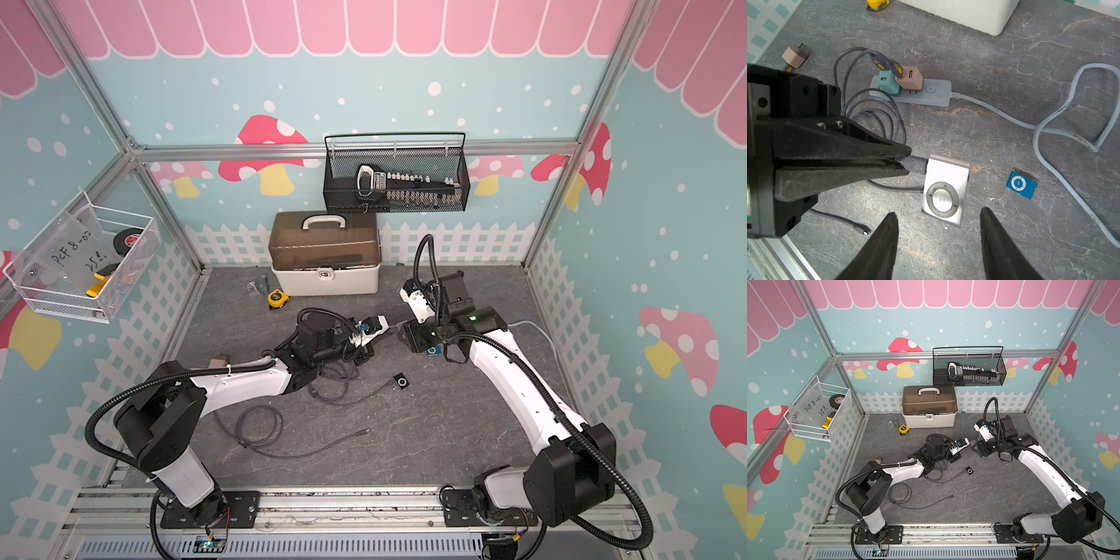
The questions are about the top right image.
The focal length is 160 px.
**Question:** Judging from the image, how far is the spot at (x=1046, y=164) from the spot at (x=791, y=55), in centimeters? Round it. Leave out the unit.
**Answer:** 62

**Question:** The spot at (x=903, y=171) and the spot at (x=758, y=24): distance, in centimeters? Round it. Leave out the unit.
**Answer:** 74

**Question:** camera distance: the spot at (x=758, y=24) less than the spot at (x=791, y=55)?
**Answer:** no

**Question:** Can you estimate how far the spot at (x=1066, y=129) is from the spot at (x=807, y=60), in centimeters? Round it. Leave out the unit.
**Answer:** 63

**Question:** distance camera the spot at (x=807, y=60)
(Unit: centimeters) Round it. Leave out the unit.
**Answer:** 43

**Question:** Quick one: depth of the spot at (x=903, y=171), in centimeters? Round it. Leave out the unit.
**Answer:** 12

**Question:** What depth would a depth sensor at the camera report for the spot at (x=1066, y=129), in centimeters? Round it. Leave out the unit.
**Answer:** 27

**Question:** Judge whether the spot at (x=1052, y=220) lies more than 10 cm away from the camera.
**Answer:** yes

